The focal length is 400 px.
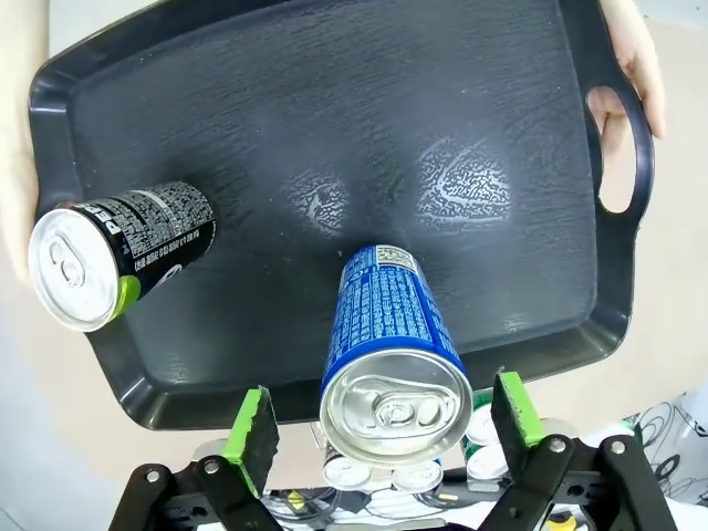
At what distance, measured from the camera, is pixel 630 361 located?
0.49 meters

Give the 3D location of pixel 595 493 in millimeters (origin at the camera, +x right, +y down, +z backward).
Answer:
(64, 59, -80)

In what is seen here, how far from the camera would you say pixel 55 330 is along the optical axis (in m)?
0.49

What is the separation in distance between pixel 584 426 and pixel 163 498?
62.4cm

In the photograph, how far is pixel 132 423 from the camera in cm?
53.2

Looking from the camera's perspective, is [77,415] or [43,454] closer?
[77,415]

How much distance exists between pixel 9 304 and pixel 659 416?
2531 millimetres

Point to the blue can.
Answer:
[387,354]

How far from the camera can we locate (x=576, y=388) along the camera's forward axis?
19.59 inches

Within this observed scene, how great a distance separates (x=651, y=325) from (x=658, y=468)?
214.8 cm

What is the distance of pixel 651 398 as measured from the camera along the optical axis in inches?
20.00

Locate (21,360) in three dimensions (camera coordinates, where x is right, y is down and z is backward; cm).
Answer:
(-57.4, 15.5, -51.1)

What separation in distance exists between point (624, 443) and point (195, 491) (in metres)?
0.11

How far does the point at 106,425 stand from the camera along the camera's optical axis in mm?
538

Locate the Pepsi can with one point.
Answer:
(116, 254)

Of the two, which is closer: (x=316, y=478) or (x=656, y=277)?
(x=656, y=277)

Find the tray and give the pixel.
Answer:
(333,111)

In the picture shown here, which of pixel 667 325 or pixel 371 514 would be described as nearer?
pixel 667 325

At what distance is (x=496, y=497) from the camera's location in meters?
0.69

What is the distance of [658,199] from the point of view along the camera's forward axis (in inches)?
16.33
